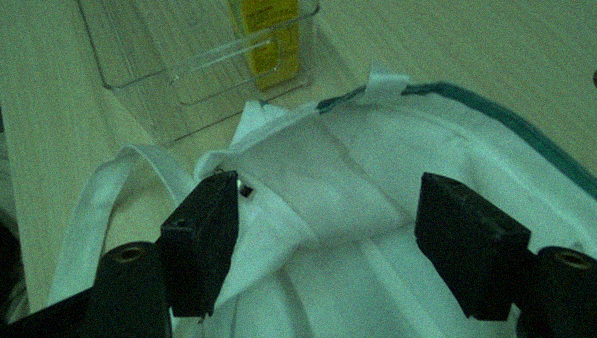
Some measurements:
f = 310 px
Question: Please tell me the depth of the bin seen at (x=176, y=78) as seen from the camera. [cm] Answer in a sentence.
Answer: The bin seen at (x=176, y=78) sits about 20.4 cm away.

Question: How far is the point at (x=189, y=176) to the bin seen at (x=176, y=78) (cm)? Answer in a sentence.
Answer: I'd say 6.7 cm.

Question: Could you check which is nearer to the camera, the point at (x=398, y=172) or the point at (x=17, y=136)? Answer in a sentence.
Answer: The point at (x=398, y=172) is nearer the lens.

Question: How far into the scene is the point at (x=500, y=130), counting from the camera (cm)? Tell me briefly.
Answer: Approximately 19.0 cm.

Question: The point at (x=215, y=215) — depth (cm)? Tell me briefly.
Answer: Around 7.9 cm.

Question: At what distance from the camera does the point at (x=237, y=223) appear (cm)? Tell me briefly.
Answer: Close to 9.9 cm.

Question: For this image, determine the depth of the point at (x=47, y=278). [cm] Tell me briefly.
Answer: About 21.7 cm.

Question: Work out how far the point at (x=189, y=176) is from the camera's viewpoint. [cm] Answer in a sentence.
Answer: Its depth is about 19.7 cm.

